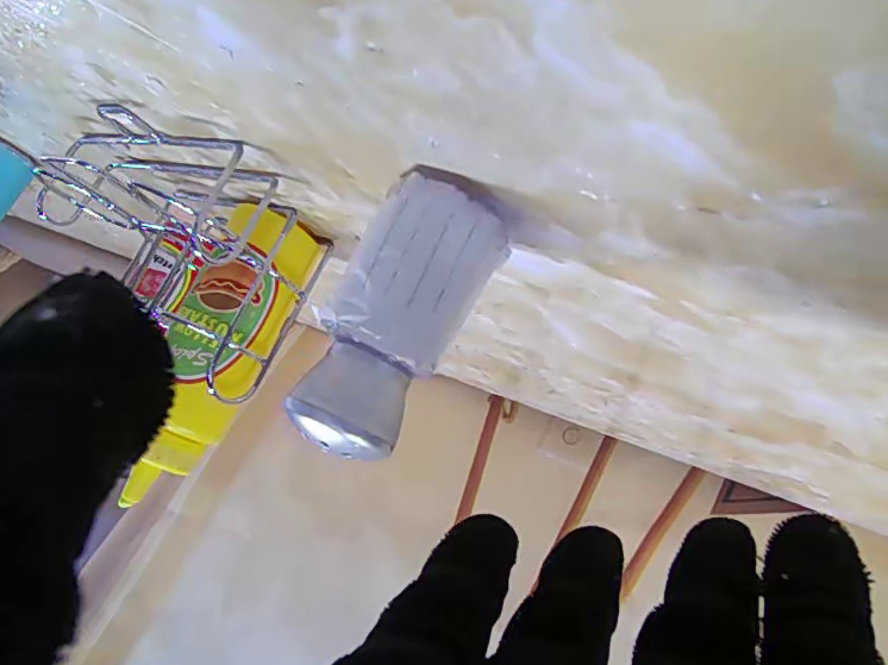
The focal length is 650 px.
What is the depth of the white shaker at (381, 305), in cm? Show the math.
Real size ≈ 3.9 cm
Edges: (339, 280), (447, 344)
Size in the image = √((447 − 339)² + (344 − 280)²) = 126 px
Depth = focal length × real size ÷ size in the image = 650 × 3.9 ÷ 126 = 20.1 cm
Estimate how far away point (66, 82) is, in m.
0.282
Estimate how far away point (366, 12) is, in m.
0.150
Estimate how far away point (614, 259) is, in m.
0.209
